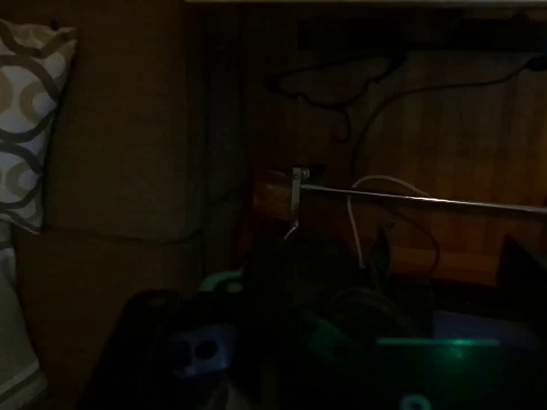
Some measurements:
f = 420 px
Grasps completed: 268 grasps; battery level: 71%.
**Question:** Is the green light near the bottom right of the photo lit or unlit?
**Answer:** The green light is lit.

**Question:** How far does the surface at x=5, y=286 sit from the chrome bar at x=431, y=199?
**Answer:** around 1.14 meters

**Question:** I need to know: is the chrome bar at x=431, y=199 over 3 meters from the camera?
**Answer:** no

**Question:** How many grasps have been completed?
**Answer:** 268 grasps

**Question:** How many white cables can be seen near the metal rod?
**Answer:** One white cable

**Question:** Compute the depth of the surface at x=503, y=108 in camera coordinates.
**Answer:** around 1.10 meters

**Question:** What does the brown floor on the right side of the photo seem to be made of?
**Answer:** It seems to be made of wood or a wood-look material.

